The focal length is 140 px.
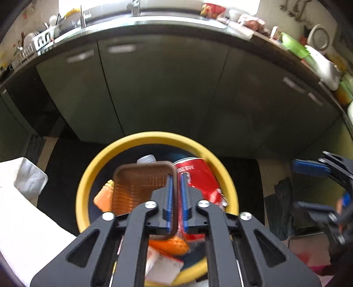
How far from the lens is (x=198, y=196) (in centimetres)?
9.4

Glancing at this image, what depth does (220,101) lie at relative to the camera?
1.486ft

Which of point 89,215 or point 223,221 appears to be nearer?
point 223,221

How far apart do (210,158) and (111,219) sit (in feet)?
0.516

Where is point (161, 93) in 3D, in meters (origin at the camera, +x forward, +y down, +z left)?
(0.442, -0.180, 0.047)

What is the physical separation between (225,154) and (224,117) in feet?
1.143

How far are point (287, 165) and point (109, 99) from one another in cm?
137.4

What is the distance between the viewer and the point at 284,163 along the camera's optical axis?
2.922ft

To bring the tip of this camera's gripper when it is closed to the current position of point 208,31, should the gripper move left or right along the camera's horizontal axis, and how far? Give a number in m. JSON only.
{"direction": "right", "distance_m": 0.084}

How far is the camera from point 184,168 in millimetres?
178

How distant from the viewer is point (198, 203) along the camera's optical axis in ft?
0.267

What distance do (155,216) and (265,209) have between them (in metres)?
0.988

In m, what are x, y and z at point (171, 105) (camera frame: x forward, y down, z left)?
(0.488, -0.150, 0.015)

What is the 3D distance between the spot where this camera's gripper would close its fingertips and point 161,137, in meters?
0.102

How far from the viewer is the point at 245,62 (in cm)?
30.1

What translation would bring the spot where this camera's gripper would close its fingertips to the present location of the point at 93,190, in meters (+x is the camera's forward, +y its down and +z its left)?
(0.042, 0.035, 0.125)

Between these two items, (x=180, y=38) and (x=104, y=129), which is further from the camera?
(x=104, y=129)

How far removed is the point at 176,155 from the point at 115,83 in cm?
36.5

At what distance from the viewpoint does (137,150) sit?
0.723 feet

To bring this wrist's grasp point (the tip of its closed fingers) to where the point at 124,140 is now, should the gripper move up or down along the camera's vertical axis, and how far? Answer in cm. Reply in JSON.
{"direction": "up", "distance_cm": 4.3}

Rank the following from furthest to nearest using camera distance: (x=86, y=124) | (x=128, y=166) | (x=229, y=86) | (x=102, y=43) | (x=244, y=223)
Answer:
(x=86, y=124) > (x=229, y=86) > (x=102, y=43) > (x=128, y=166) > (x=244, y=223)

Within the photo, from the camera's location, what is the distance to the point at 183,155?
0.693ft

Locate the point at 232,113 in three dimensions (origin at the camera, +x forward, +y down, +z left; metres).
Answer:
(0.494, -0.129, -0.228)

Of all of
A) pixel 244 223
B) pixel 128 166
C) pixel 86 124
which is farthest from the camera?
pixel 86 124

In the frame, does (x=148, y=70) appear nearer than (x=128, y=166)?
No

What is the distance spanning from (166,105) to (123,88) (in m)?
0.173

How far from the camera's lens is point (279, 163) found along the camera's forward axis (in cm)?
88.6
